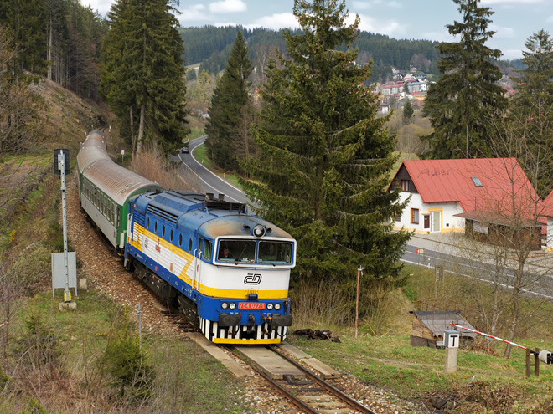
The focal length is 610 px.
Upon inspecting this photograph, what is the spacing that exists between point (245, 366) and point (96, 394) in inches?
201

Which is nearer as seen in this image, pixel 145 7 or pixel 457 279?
pixel 457 279

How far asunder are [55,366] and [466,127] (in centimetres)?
4434

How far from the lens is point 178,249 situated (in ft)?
56.4

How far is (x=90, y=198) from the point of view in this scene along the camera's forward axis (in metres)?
32.4

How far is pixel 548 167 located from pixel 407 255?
52.7ft

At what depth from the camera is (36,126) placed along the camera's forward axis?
52996 millimetres

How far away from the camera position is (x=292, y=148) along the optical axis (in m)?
23.9

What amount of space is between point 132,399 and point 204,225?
606 cm

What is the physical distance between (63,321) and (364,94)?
13578mm

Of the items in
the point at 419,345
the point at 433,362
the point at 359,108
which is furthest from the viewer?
the point at 359,108

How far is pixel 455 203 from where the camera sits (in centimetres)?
4737

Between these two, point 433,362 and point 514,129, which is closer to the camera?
point 433,362

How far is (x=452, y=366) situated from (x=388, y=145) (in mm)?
10969

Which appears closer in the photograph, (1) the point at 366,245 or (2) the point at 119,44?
(1) the point at 366,245

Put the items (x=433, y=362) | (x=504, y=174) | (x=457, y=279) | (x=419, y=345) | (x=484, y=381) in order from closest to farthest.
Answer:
(x=484, y=381), (x=433, y=362), (x=419, y=345), (x=457, y=279), (x=504, y=174)

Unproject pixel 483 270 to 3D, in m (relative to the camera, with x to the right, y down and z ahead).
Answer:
(10.60, 3.27, 31.83)

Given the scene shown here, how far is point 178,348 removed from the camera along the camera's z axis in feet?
43.7

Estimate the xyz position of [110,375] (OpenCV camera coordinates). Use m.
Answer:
(-2.85, 2.88, 10.43)

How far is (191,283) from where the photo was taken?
1605cm

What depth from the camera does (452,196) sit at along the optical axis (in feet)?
154

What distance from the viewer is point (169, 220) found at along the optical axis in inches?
716

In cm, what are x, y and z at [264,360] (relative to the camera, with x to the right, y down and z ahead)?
(-29, 365, 1464)
